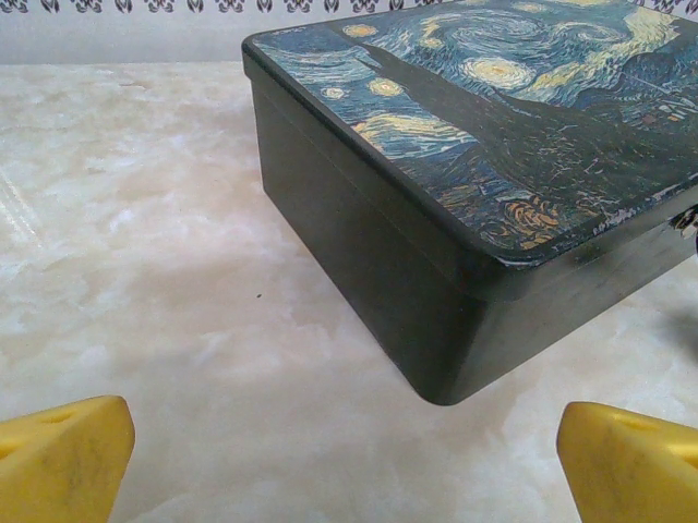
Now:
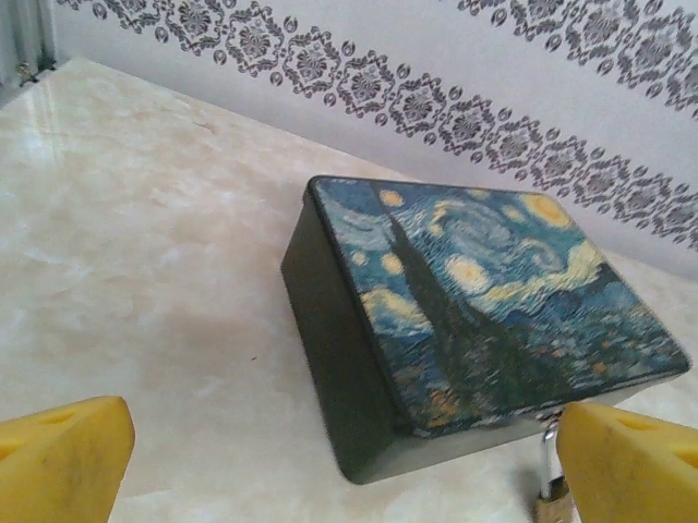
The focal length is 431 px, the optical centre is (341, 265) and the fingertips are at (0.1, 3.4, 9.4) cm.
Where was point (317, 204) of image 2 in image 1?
[260, 59]
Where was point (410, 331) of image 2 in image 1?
[441, 147]
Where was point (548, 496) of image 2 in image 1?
out of view
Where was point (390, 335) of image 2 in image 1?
[413, 158]
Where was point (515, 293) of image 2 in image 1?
[574, 74]
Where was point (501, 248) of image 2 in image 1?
[530, 39]
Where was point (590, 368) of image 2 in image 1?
out of view
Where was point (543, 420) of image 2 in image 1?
[685, 224]
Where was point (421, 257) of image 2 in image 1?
[424, 71]
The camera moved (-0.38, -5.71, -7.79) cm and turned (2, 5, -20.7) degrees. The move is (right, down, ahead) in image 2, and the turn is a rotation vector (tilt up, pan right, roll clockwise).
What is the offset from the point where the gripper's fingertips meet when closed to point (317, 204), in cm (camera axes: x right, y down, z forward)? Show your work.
In image 1: (260, 59)
Lens distortion: small
With the camera's turn undone = (260, 59) rotated by (-2, -5, 20.7) degrees = (299, 53)
Parallax in y = 53 - 204 = -151 px
Pixels from centre = 53 - 265 = -212 px
Depth = (focal length * move down - pixels from centre * move ahead) / parallax = (431 * (-5.71) - (-212) * (-7.79)) / (-151) = (-2461.01 - 1651.48) / (-151) = -4112.49 / (-151) = 27.2 cm
Right of the camera = (x - centre x) * depth / focal length = (317 - 341) * 27.2 / 431 = -1.5 cm
Down from the camera = (y - centre y) * depth / focal length = (204 - 265) * 27.2 / 431 = -3.8 cm
From the fingertips = (right, down, depth) - fingertips = (-1.5, -3.8, 27.2) - (0.1, 3.4, 9.4) = (-1.6, -7.2, 17.8) cm
Would the fingertips close on that exact spot? no
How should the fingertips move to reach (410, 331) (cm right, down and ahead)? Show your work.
In image 1: (441, 147)
Lens distortion: small
With the camera's turn undone = (441, 147) rotated by (-2, -5, 20.7) degrees = (434, 200)
Parallax in y = 200 - 331 = -131 px
Pixels from centre = 200 - 265 = -65 px
Depth = (focal length * move down - pixels from centre * move ahead) / parallax = (431 * (-5.71) - (-65) * (-7.79)) / (-131) = (-2461.01 - 506.35) / (-131) = -2967.36 / (-131) = 22.7 cm
Right of the camera = (x - centre x) * depth / focal length = (410 - 341) * 22.7 / 431 = 3.6 cm
Down from the camera = (y - centre y) * depth / focal length = (331 - 265) * 22.7 / 431 = 3.5 cm
From the fingertips = (right, down, depth) - fingertips = (3.6, 3.5, 22.7) - (0.1, 3.4, 9.4) = (3.5, 0.1, 13.3) cm
Would the fingertips close on that exact spot? no
